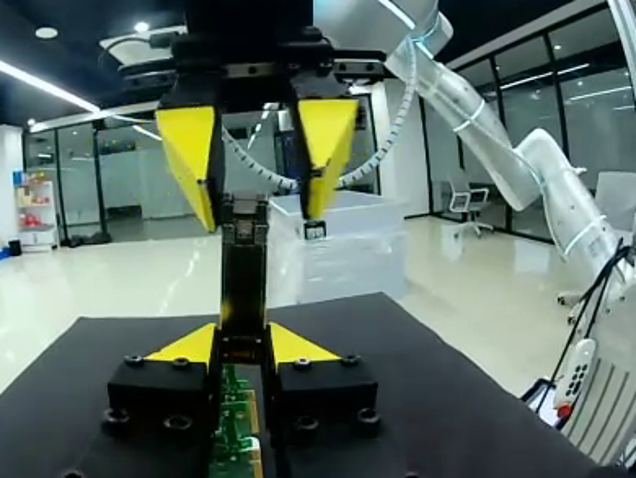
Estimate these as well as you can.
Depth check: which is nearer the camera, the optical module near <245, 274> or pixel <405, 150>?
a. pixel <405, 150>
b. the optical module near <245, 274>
b. the optical module near <245, 274>

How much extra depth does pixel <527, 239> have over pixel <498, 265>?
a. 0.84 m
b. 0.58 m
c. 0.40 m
a. 0.84 m

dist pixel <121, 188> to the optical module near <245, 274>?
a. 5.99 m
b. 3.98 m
a. 5.99 m

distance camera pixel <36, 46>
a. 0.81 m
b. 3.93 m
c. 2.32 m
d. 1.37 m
c. 2.32 m

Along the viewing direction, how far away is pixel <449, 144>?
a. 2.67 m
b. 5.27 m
b. 5.27 m

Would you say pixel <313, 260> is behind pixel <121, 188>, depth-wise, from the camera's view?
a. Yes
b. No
b. No

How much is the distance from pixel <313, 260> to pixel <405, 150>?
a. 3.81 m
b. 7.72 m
a. 3.81 m

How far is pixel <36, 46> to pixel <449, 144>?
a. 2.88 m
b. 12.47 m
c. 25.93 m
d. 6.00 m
d. 6.00 m

